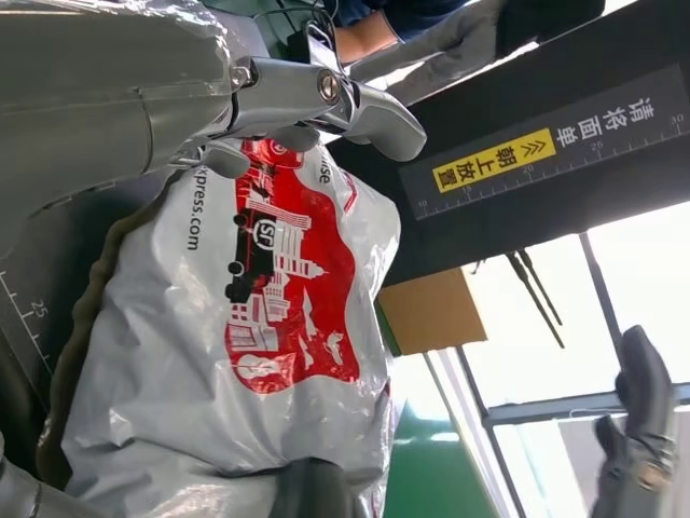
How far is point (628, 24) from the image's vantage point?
1.090 ft

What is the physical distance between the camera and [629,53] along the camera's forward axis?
1.104 ft

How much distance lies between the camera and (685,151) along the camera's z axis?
0.34 meters

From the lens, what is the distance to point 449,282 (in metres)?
0.59

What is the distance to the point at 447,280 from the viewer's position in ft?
1.93

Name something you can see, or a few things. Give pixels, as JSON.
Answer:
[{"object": "bag", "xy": [264, 301]}]

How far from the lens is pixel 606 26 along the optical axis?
0.34m
